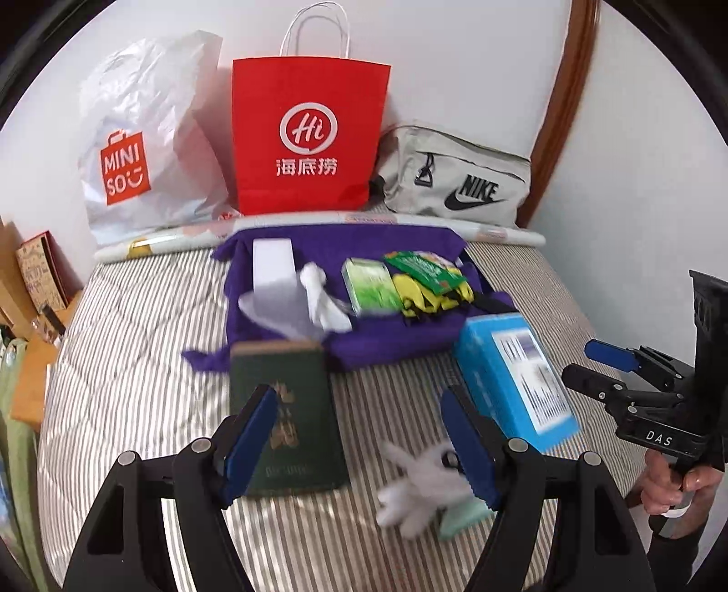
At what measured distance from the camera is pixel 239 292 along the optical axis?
0.926 feet

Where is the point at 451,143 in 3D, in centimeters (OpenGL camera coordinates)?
(16.4, 31.0, -41.1)

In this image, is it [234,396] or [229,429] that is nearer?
[229,429]

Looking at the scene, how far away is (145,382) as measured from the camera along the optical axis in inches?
9.03

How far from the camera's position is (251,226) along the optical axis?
14.01 inches

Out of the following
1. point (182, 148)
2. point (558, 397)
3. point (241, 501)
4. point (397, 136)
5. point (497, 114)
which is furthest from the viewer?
point (497, 114)

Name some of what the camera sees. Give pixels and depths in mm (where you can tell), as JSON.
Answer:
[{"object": "green tissue pack", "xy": [371, 284], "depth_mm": 319}, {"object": "mint green pack", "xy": [462, 517], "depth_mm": 188}, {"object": "red paper bag", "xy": [310, 136], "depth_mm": 350}, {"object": "clear bag", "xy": [314, 296]}, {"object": "purple cloth", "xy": [410, 341], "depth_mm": 280}, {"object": "green sachet", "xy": [423, 268], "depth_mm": 361}]

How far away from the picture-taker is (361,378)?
28.3 centimetres

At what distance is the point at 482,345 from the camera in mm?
260

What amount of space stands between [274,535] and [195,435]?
0.12 m

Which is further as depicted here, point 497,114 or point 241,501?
point 497,114

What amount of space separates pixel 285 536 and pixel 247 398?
124 millimetres

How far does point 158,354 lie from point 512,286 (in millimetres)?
536

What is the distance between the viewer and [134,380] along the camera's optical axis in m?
0.23

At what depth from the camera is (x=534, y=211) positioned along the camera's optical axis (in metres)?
0.65

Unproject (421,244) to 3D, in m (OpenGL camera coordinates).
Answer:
(0.098, 0.113, -0.422)

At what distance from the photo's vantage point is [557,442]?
0.20m

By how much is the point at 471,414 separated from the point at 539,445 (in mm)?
179
